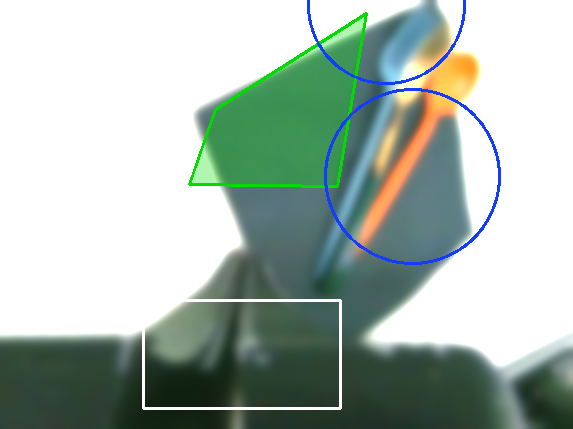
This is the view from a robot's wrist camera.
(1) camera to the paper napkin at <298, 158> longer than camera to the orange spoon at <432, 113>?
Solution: No.
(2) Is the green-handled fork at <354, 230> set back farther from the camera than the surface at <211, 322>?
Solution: Yes.
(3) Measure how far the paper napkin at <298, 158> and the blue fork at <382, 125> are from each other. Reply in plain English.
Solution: distance from the paper napkin at <298, 158> to the blue fork at <382, 125> is roughly 6.2 centimeters
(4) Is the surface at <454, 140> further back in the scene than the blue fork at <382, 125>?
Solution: Yes.
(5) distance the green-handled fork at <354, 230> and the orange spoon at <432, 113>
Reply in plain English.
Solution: Going straight from the green-handled fork at <354, 230> to the orange spoon at <432, 113> covers 10.4 centimeters.
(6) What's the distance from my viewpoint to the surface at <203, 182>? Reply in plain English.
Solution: The camera's distance to the surface at <203, 182> comes out to 22.5 centimeters.
